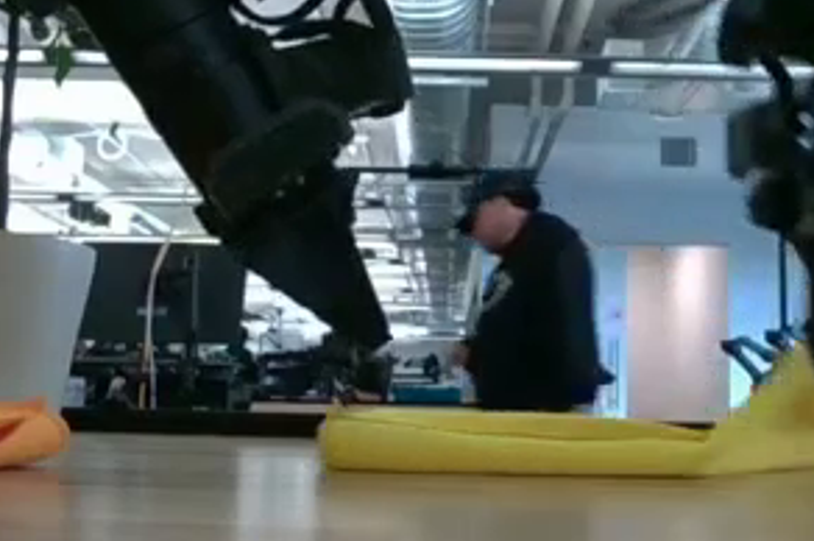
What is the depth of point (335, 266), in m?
0.39
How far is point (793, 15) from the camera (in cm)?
46.2
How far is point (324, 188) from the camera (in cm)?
36.4
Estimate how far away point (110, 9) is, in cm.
37.7
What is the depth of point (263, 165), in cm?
31.8
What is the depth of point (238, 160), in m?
0.32
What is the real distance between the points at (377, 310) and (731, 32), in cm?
24.9
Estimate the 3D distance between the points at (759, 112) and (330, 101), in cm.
22.1
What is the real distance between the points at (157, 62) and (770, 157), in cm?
28.2
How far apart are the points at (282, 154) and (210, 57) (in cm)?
8.7
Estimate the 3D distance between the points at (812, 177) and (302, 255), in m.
0.27
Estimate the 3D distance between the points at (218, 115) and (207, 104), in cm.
0.6
